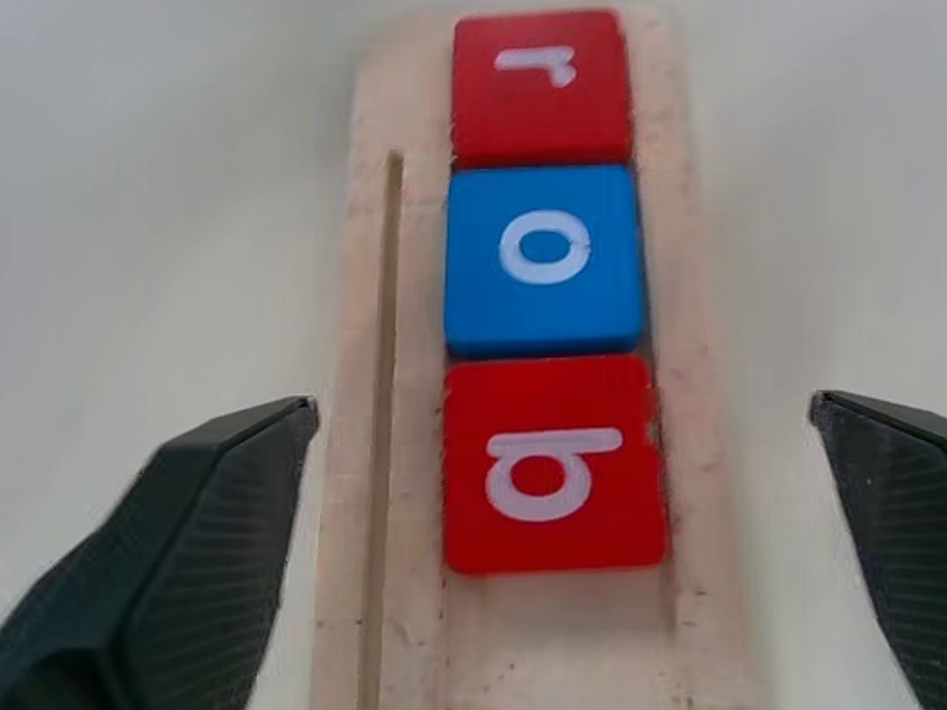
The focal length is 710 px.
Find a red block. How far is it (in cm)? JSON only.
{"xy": [538, 79], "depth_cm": 12.4}
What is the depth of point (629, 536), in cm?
9.6
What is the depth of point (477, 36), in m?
0.129
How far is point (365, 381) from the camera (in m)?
0.114
